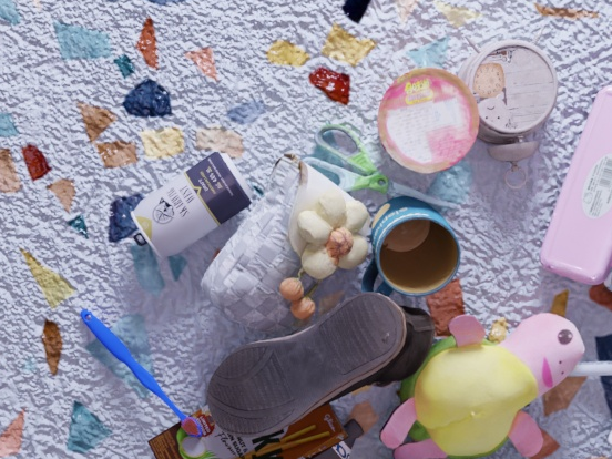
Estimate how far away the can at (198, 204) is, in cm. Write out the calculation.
Edge pixels: (140, 238), (239, 175)
Actual size: about 11.9 cm
Size in the image = sqrt((239 - 140)^2 + (238 - 175)^2) = 117 px
Focal length: about 1020 px
Distance from the camera = focal length * actual size / size in the image = 1020 * 11.9 / 117 = 103.7 cm
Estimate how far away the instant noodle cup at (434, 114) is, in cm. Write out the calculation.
Edge pixels: (428, 67), (428, 173)
Actual size: about 10.5 cm
Size in the image = 173 - 67 = 106 px
Distance from the camera = focal length * actual size / size in the image = 1020 * 10.5 / 106 = 101.0 cm
